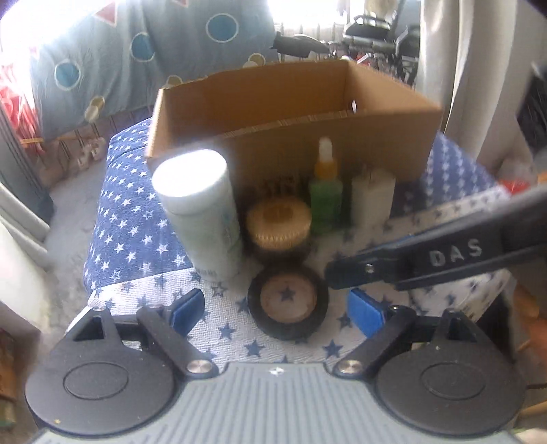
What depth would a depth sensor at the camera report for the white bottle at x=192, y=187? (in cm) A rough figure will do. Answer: roughly 16 cm
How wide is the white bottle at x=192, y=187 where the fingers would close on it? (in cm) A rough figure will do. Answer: roughly 5 cm
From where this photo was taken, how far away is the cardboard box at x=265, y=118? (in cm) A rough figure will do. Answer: roughly 41 cm
